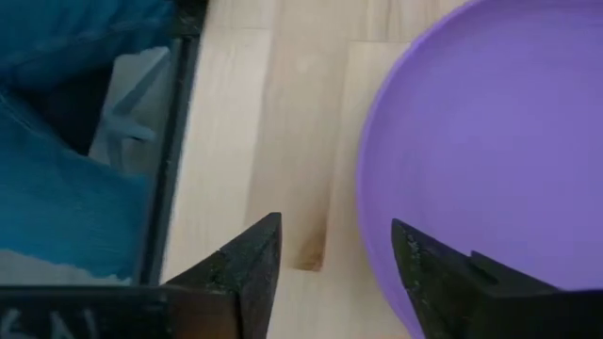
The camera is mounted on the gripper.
How much left-right adjustment before the fingers are lined up with the purple plate at 480,165 (centimeters)? Just the number. Count left as positive.
-8
depth from camera for the purple plate at 480,165
Report lengths in centimeters. Just the number.
16
